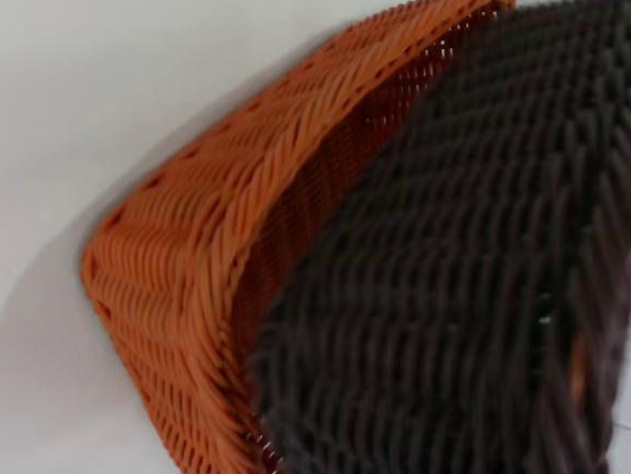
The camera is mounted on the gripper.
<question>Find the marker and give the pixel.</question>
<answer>This image doesn't seem to have a marker in it.</answer>
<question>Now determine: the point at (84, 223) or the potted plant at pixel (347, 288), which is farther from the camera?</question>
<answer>I can't answer that: there isn't a potted plant in the photo.</answer>
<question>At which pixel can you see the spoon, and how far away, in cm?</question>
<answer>I can't find the spoon in this picture.</answer>
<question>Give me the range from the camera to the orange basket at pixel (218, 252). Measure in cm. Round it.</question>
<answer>20 centimetres from the camera.</answer>
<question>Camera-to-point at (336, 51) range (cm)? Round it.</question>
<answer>Maybe 34 centimetres.</answer>
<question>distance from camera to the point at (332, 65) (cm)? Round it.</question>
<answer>Approximately 31 centimetres.</answer>
